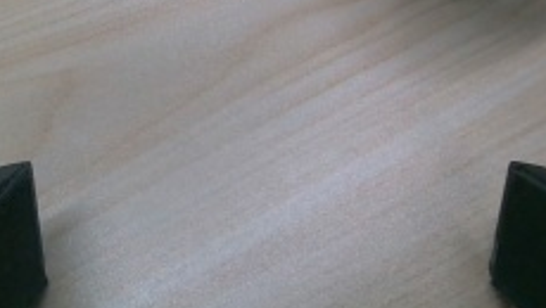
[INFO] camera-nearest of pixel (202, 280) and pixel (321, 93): pixel (202, 280)
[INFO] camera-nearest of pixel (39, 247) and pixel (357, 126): pixel (39, 247)
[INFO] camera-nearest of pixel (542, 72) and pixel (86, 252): pixel (86, 252)
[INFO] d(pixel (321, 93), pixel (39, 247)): 72 millimeters
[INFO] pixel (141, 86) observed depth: 121 millimeters
